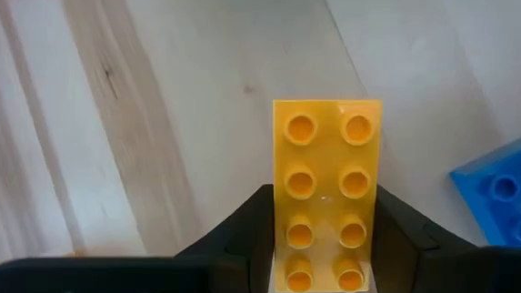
(1) Regarding the picture, is the blue block at x=514, y=184 down or up from the yellow block at x=326, y=131?
A) down
B) up
Solution: A
(2) Please say whether the yellow block at x=326, y=131 appears left or right of the blue block at x=514, y=184 in the photo.
A) left
B) right
Solution: A
(3) I'm curious, is the yellow block at x=326, y=131 wider than 7cm?
A) No
B) Yes
Solution: A
